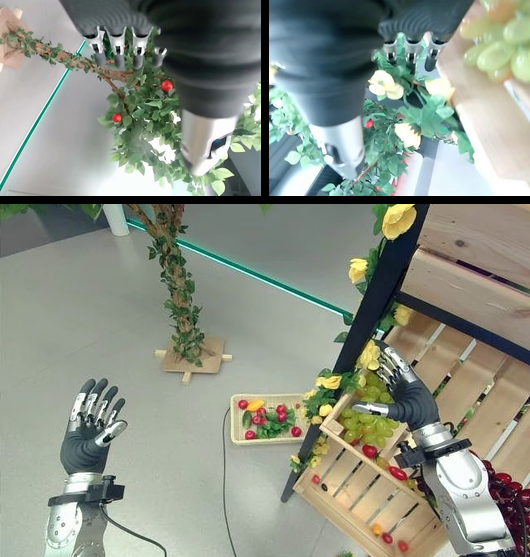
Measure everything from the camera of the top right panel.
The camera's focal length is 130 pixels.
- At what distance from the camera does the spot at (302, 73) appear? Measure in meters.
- 0.057 meters
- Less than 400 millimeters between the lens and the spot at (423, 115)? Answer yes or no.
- yes
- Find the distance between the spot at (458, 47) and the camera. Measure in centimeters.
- 22.8 centimeters
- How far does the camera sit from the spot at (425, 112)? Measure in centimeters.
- 21.3 centimeters
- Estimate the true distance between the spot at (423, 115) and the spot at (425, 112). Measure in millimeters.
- 5 millimeters
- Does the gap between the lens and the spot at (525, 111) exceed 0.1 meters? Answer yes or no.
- yes
